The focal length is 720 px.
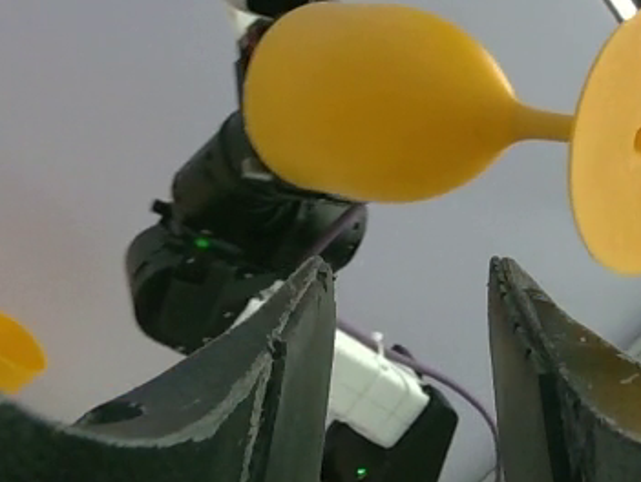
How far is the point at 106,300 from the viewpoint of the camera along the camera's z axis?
88.5cm

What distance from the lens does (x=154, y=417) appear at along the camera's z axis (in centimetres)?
7.3

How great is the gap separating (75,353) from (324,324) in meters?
0.824

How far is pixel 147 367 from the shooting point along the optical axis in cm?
90.6

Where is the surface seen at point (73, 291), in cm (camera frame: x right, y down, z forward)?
(-28.5, 5.6, 87.8)

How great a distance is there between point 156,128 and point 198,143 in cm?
5.0

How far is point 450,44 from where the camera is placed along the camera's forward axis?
0.804ft

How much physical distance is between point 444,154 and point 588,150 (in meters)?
0.079

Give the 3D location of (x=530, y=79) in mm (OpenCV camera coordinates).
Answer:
(271, -208, 885)

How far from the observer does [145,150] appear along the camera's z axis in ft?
2.803

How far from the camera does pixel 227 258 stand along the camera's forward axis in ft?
1.483

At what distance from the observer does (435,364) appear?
94.0 centimetres

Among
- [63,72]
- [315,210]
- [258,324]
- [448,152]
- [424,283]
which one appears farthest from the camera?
[424,283]

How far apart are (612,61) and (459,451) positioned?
34.65 inches

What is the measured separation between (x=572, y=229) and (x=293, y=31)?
0.740m

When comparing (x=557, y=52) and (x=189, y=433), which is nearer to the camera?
(x=189, y=433)

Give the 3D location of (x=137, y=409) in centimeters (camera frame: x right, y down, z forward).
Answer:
(-1.8, 1.7, 7.7)

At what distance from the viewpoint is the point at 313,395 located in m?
0.116

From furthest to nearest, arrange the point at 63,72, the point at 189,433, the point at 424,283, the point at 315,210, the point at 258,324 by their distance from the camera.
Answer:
the point at 424,283
the point at 63,72
the point at 315,210
the point at 258,324
the point at 189,433

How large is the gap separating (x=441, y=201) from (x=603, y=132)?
0.732 meters

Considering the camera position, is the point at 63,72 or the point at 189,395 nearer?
the point at 189,395

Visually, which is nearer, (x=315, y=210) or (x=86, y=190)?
(x=315, y=210)

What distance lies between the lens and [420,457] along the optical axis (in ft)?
1.835
